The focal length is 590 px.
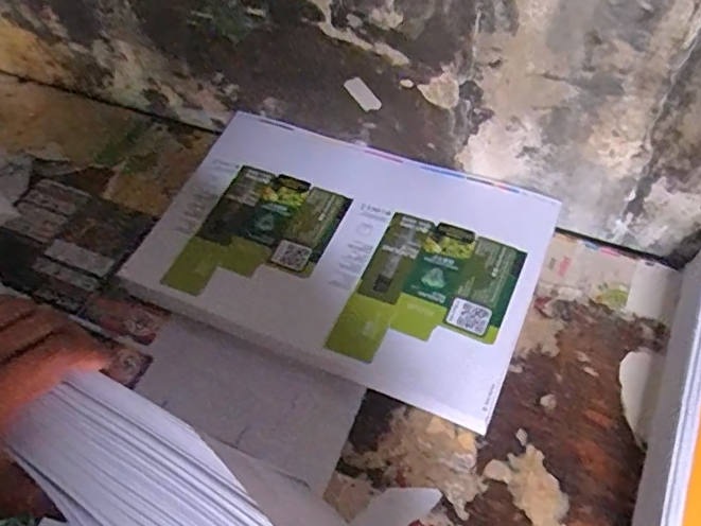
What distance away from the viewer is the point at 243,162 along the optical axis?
0.667 meters

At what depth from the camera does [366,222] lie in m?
0.617

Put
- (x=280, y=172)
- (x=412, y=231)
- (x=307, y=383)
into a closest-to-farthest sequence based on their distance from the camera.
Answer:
1. (x=307, y=383)
2. (x=412, y=231)
3. (x=280, y=172)

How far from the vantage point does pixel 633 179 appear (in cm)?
54.9

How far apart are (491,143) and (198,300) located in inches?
12.90

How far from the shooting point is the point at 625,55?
45.7 centimetres

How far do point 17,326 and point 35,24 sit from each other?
23.92 inches

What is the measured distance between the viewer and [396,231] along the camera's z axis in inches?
23.77

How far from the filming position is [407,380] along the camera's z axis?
0.526 m

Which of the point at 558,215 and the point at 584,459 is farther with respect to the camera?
the point at 558,215

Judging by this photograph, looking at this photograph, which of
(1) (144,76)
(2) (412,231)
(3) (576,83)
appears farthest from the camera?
(1) (144,76)

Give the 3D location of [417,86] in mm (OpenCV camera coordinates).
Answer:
(64, -169, 568)

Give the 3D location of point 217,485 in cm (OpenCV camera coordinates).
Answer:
(-6.3, 10.5, 28.2)

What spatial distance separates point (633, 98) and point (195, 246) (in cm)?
42.7

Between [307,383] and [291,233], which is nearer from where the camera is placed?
[307,383]

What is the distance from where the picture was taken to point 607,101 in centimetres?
49.5

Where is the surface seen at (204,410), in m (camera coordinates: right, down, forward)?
(-0.137, 0.138, 0.554)

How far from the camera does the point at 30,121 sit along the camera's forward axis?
846 millimetres

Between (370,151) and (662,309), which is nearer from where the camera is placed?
(662,309)

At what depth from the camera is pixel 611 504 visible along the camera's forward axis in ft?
1.592

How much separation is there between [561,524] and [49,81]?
2.802ft

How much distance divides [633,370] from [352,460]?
0.267 meters

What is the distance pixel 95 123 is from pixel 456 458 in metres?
0.635
